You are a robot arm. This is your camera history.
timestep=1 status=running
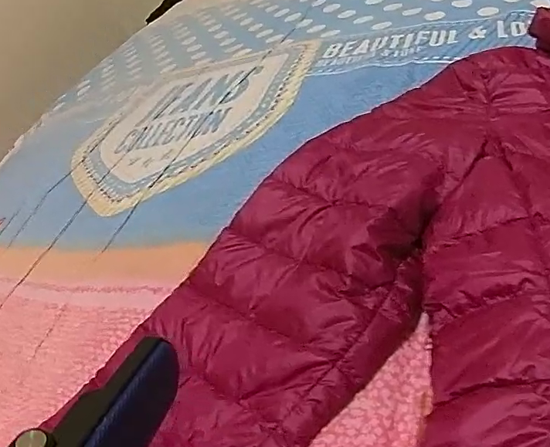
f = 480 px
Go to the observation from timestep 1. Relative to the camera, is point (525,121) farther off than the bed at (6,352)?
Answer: No.
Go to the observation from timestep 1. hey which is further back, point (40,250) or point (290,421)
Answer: Point (40,250).
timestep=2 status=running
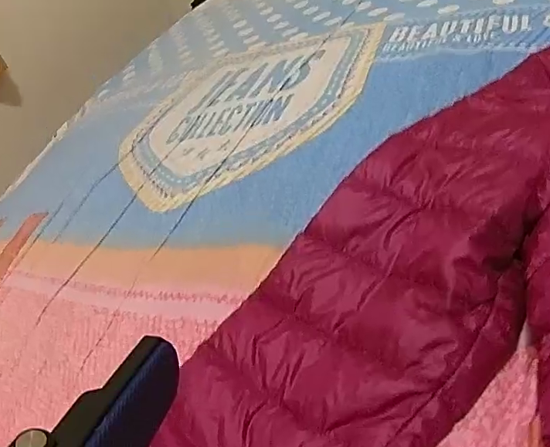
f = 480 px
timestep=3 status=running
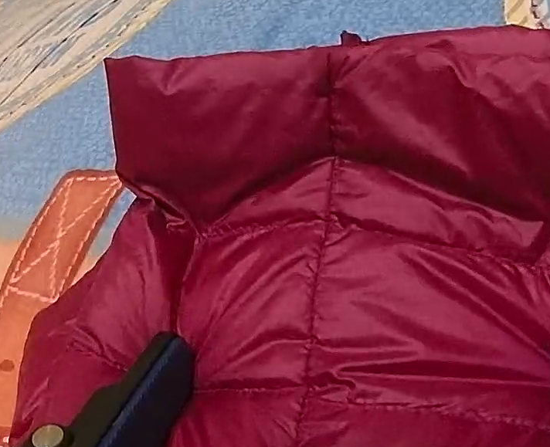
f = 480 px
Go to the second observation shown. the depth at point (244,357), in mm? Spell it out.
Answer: Two hundred fifty-two millimetres.
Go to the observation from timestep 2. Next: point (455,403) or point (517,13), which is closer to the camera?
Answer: Point (455,403).
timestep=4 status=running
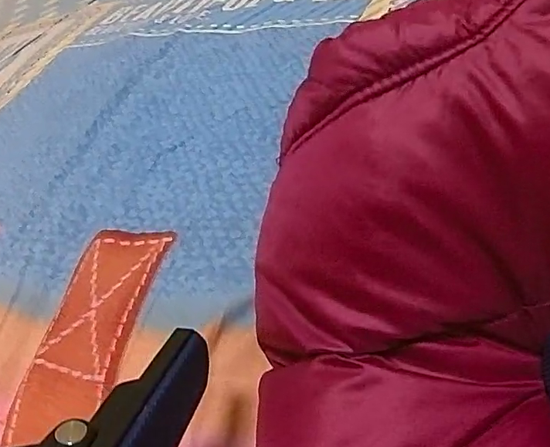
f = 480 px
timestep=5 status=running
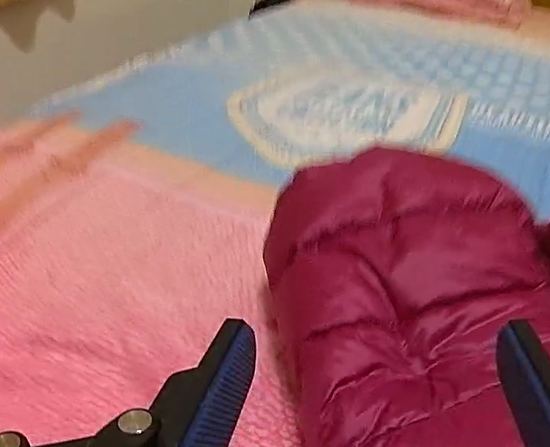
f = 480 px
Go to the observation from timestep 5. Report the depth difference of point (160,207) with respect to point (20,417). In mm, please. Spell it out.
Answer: One hundred ninety-three millimetres.
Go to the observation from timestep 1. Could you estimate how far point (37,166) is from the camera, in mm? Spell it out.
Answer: Six hundred forty-four millimetres.
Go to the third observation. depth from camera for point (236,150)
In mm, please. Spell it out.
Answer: One hundred thirty millimetres.
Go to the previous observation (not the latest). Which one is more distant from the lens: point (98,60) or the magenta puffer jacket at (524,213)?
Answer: Point (98,60).
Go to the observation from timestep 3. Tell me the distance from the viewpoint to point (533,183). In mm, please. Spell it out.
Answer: One hundred four millimetres.
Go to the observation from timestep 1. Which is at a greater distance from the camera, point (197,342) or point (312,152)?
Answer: Point (312,152).
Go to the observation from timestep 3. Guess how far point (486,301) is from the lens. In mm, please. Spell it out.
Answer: One hundred three millimetres.
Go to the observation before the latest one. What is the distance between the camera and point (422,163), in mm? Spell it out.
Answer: Ninety-five millimetres.
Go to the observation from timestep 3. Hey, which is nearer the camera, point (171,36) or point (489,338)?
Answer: Point (489,338).
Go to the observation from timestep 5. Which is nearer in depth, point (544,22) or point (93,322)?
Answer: Point (93,322).
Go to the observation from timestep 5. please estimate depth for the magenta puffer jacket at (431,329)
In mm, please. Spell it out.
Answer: Two hundred sixteen millimetres.
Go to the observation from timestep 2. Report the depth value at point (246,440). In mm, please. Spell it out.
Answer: Two hundred seventeen millimetres.
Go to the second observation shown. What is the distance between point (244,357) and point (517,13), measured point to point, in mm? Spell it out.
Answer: Four hundred eighty-six millimetres.
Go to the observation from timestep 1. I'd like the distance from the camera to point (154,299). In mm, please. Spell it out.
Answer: Three hundred forty-three millimetres.
